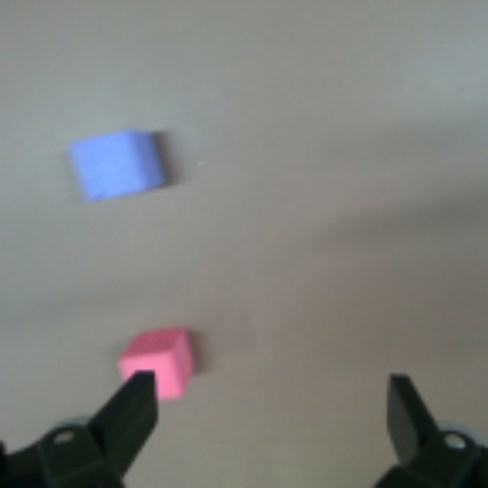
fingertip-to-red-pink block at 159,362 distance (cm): 32.1
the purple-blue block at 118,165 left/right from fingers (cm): 16.5 left
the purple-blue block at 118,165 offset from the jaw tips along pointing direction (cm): 22.9
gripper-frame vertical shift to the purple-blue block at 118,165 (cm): 12.4 up
